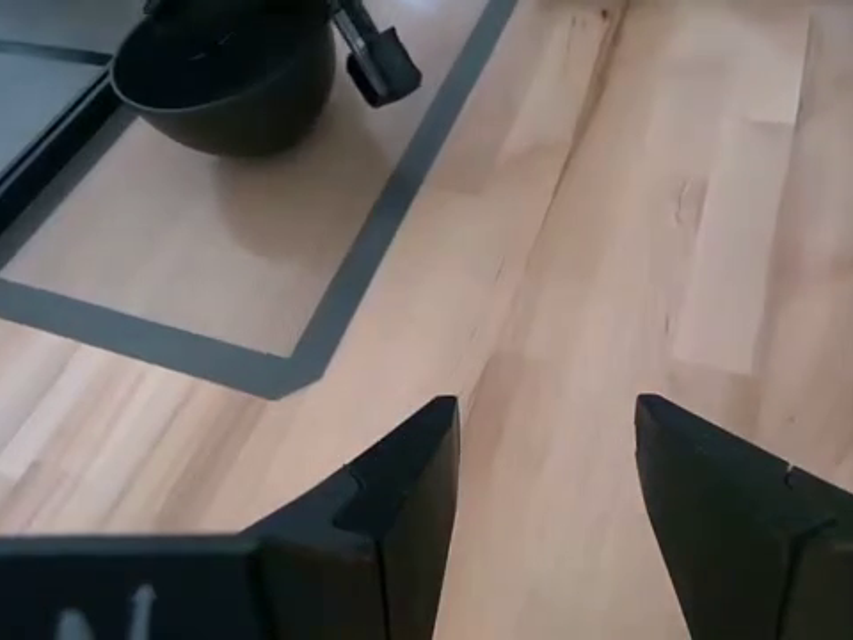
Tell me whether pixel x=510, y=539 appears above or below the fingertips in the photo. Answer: Below
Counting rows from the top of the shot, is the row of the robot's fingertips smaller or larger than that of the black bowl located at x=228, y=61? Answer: Larger
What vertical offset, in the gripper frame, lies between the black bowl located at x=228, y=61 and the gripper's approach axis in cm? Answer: 9.6 up
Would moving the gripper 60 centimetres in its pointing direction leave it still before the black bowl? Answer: No
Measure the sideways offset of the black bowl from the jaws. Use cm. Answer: 21.5 to the left
